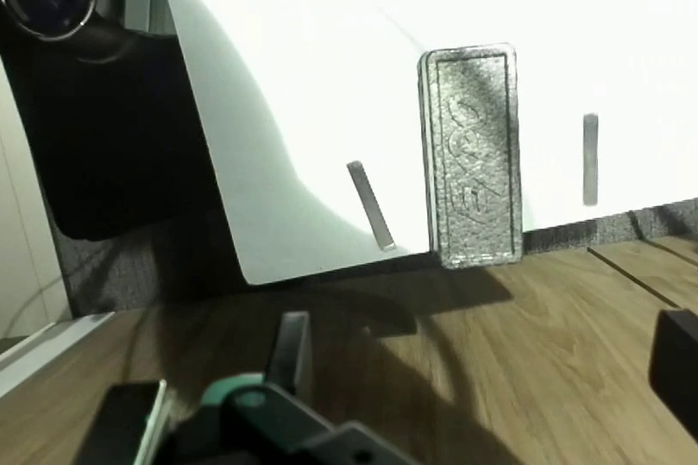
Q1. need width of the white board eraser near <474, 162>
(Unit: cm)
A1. 5.4 centimeters wide.

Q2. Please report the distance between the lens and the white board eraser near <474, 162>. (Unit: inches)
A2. Roughly 14.3 inches from the viewpoint.

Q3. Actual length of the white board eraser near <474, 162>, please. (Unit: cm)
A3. Roughly 12.4 centimeters at its longest.

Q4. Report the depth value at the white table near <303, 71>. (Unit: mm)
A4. Close to 384 millimeters.

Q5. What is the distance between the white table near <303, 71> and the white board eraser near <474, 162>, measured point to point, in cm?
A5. About 11.9 centimeters, straight-line.

